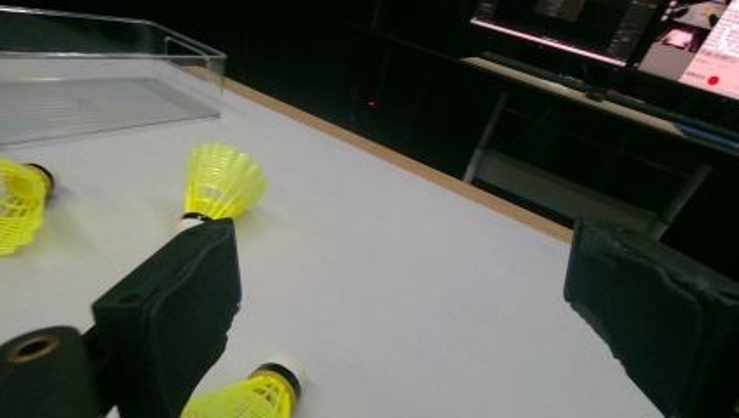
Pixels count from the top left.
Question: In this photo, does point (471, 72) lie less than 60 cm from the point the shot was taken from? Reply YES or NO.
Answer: NO

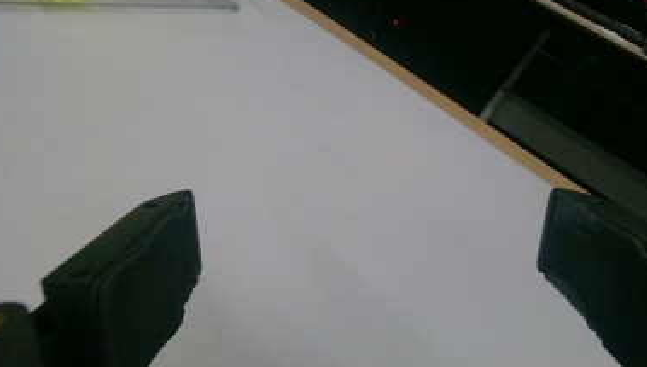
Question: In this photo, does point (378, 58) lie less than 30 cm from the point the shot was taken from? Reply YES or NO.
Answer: NO

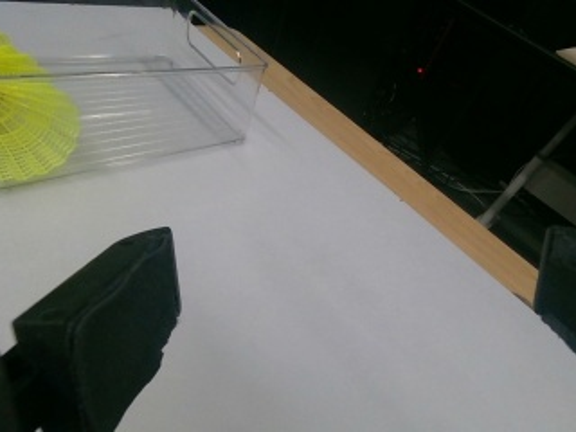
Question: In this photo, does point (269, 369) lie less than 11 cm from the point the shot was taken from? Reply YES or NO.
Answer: NO

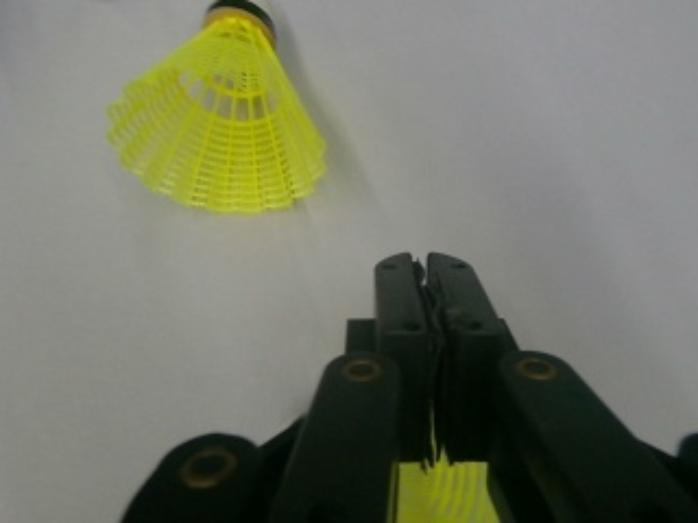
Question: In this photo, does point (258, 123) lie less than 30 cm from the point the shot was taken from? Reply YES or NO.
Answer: YES

